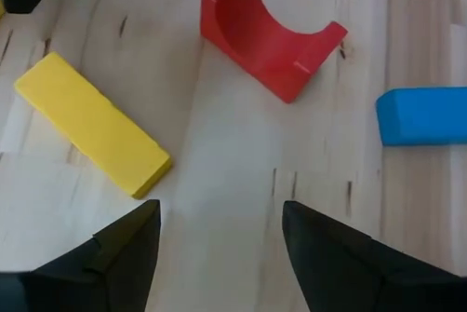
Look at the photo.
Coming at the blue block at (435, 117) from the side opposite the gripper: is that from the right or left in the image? Right.
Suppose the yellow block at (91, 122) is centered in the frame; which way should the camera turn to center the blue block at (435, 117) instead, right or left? Right.
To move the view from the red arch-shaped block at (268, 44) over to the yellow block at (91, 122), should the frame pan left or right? Left.
